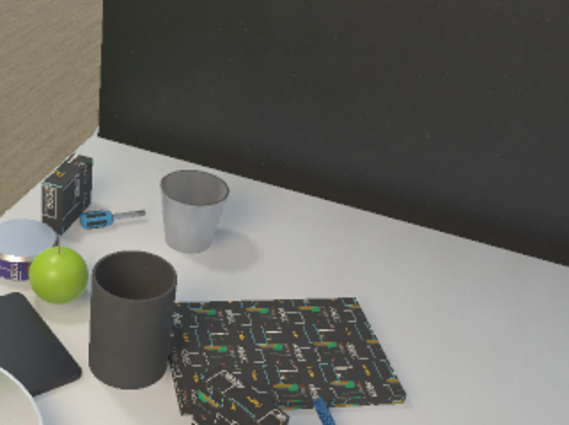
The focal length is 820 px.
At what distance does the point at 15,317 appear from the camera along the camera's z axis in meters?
0.836

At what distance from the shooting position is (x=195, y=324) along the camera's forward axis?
872mm

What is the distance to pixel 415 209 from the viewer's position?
3.895ft

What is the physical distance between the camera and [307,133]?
1.175 meters

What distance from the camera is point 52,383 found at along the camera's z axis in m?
0.766

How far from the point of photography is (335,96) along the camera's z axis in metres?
1.138

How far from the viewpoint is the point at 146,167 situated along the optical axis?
116.3 centimetres

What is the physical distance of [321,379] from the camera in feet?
2.736
